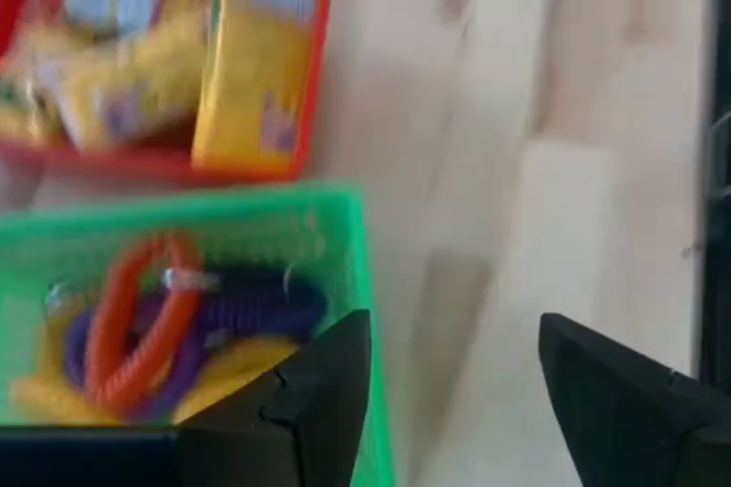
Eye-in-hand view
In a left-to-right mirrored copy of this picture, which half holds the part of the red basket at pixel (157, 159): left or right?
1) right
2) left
1) right
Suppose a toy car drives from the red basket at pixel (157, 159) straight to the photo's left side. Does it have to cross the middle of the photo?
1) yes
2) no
2) no
